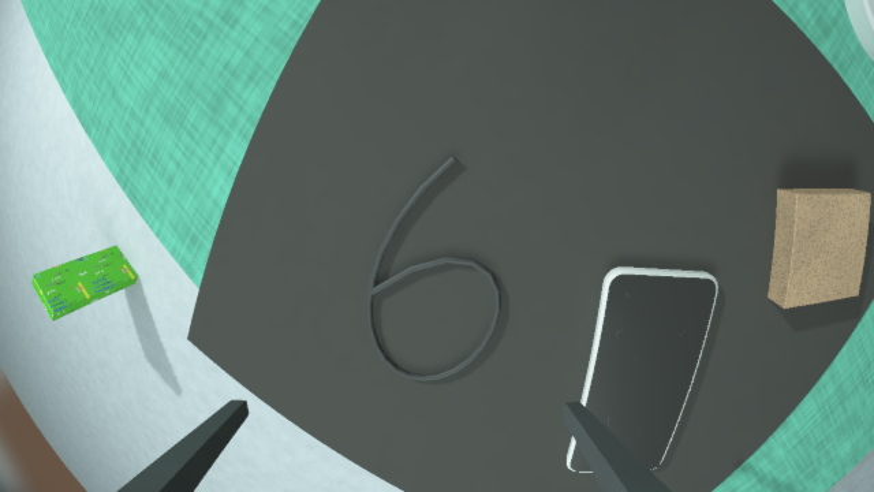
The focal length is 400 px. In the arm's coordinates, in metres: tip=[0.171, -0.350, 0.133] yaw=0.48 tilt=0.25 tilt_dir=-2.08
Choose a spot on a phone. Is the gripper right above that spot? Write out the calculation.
Phone: pixel (646, 357)
Where the gripper would land: (454, 292)
Offset right in the image ≈ 0.120 m
Offset up in the image ≈ -0.034 m
Image right, in the arm's axes = (cos(yaw), sin(yaw)) = (cos(0.48), sin(0.48)) = (0.887, 0.462)
Image up, in the arm's axes = (-sin(yaw), cos(yaw)) = (-0.462, 0.887)
Move = offset right × image right + offset up × image up = 0.120 × (0.887, 0.462) + (-0.034) × (-0.462, 0.887) = (0.122, 0.025) m
Target = tip + move = (0.171, -0.350) + (0.122, 0.025) = (0.293, -0.325) m
Length of the move = √(0.122² + 0.025²) = 0.125 m
Lined up (within 0.02 m)? 0.125 ≥ 0.02, so no
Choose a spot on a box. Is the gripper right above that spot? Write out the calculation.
Box: pixel (818, 245)
Where the gripper would land: (454, 292)
Offset right in the image ≈ 0.226 m
Offset up in the image ≈ 0.045 m
Image right, in the arm's axes = (cos(yaw), sin(yaw)) = (cos(0.48), sin(0.48)) = (0.887, 0.462)
Image up, in the arm's axes = (-sin(yaw), cos(yaw)) = (-0.462, 0.887)
Move = offset right × image right + offset up × image up = 0.226 × (0.887, 0.462) + 0.045 × (-0.462, 0.887) = (0.180, 0.144) m
Target = tip + move = (0.171, -0.350) + (0.180, 0.144) = (0.351, -0.206) m
Length of the move = √(0.180² + 0.144²) = 0.231 m
Lined up (within 0.02 m)? 0.231 ≥ 0.02, so no
